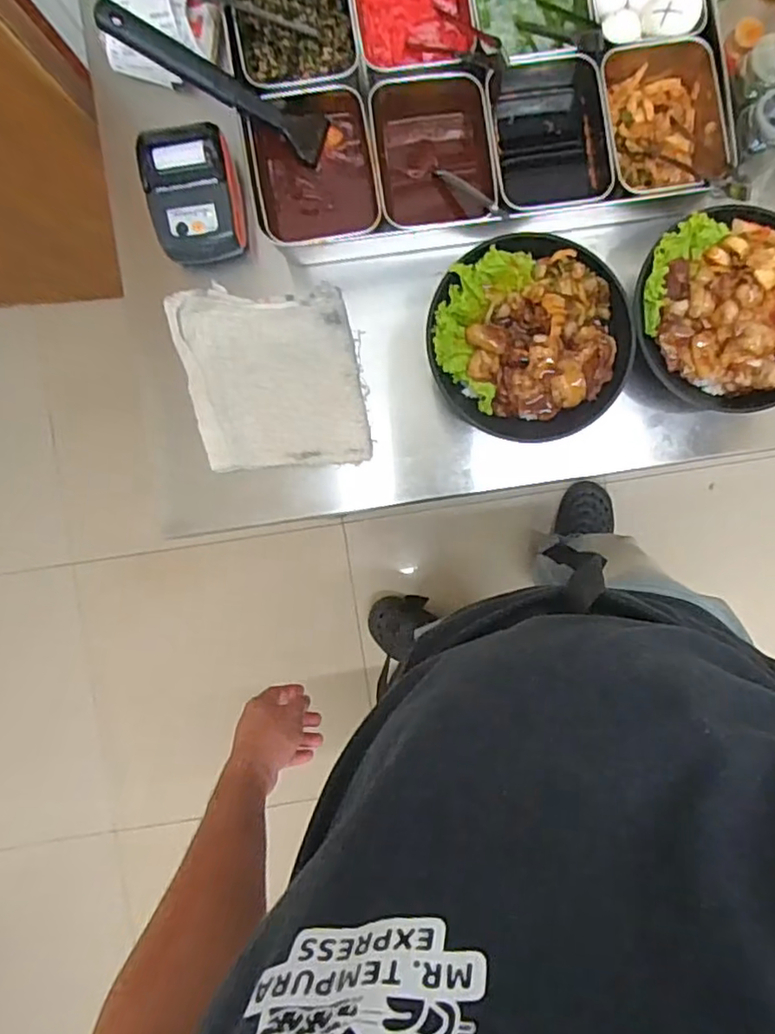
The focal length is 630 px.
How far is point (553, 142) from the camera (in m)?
0.557
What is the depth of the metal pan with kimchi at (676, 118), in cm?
58.9
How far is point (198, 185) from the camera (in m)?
0.545
